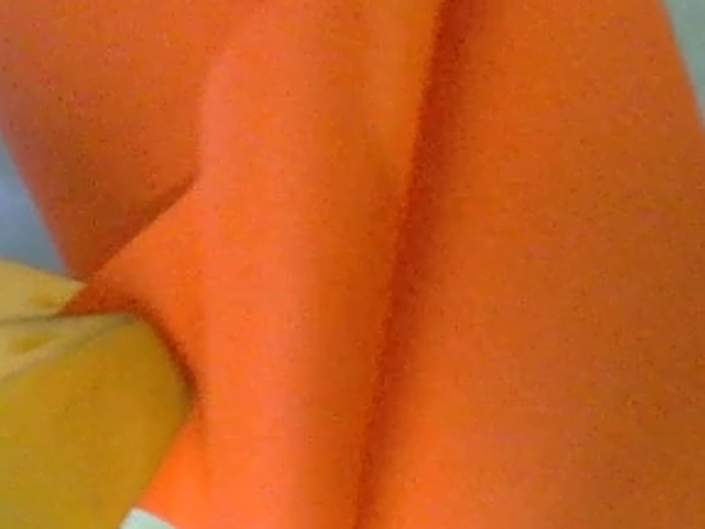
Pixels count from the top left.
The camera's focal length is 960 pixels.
Q: What's the depth of point <512, 302> in this frame? Report lengths in cm. Leave out the unit.
A: 8.7
Q: What's the depth of point <321, 478> in this frame? Report lengths in cm. Leave out the unit.
A: 10.3
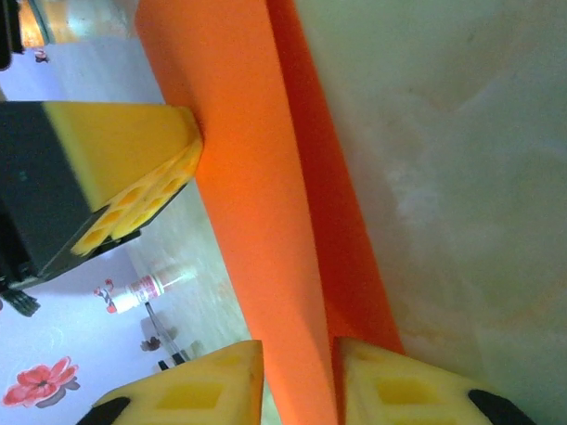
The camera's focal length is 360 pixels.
Q: What's the depth of point <396, 293> in this frame? Report lengths in cm. Leave out the unit.
A: 7.6
Q: What's the depth of point <411, 200> in this frame? Report lengths in cm. Leave out the unit.
A: 6.4
